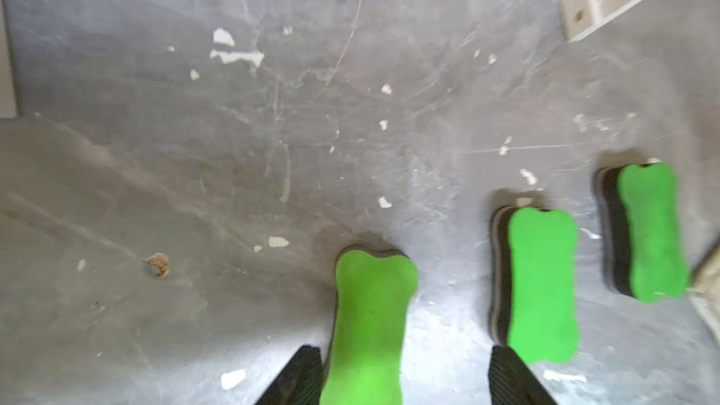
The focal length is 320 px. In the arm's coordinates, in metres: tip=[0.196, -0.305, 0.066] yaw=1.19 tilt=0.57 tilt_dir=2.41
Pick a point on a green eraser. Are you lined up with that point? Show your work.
Green eraser: at (377, 278)
Spot straight below the gripper: (377, 312)
Gap right in the image ≈ 0.000 m
Gap up in the image ≈ 0.014 m
Image right, in the arm's axes = (cos(yaw), sin(yaw)) = (cos(1.19), sin(1.19)) = (0.372, 0.928)
Image up, in the arm's axes = (-sin(yaw), cos(yaw)) = (-0.928, 0.372)
Move = gap right · image right + gap up · image up = 0.000 · (0.372, 0.928) + 0.014 · (-0.928, 0.372) = (-0.013, 0.005) m
Goal = tip + move = (0.196, -0.305) + (-0.013, 0.005) = (0.183, -0.300) m
Length of the move = √((-0.013)² + 0.005²) = 0.014 m
Lined up (within 0.02 m)? 0.014 < 0.02, so yes
